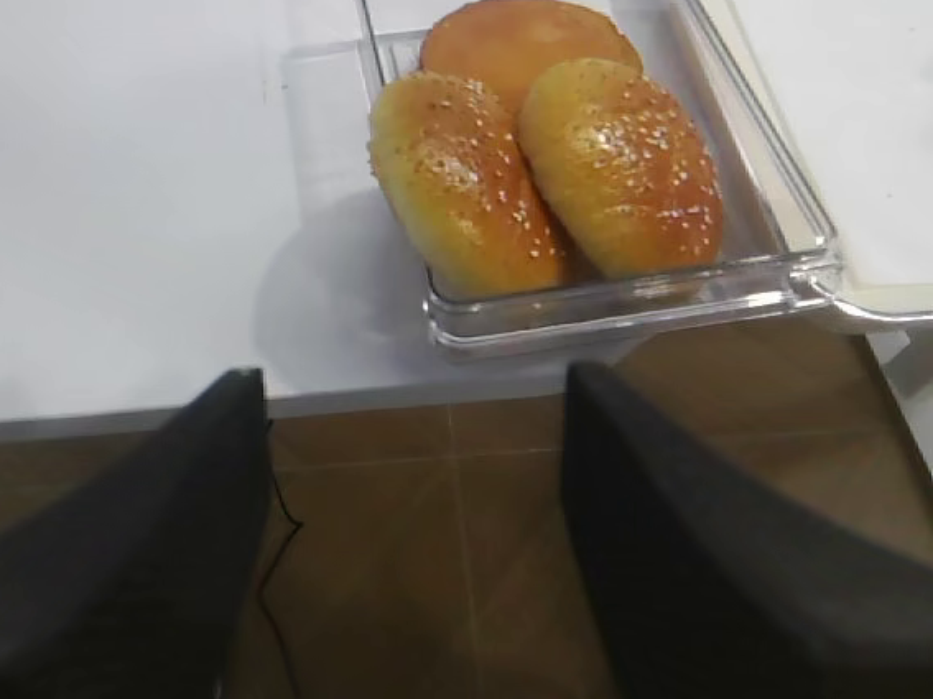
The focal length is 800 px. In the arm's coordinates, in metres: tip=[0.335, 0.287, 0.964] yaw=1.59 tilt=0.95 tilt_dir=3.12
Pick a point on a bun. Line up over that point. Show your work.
Bun: at (616, 152)
Spot straight below the gripper: (381, 623)
Gap right in the image ≈ 0.070 m
Gap up in the image ≈ 0.128 m
Image right, in the arm's axes = (cos(yaw), sin(yaw)) = (cos(1.59), sin(1.59)) = (-0.019, 1.000)
Image up, in the arm's axes = (-sin(yaw), cos(yaw)) = (-1.000, -0.019)
Move = gap right × image right + gap up × image up = 0.070 × (-0.019, 1.000) + 0.128 × (-1.000, -0.019) = (-0.129, 0.068) m
Goal = tip + move = (0.335, 0.287) + (-0.129, 0.068) = (0.206, 0.355) m
Distance to move = √((-0.129)² + 0.068²) = 0.146 m
Lined up already (within 0.02 m)? 0.146 ≥ 0.02, so no
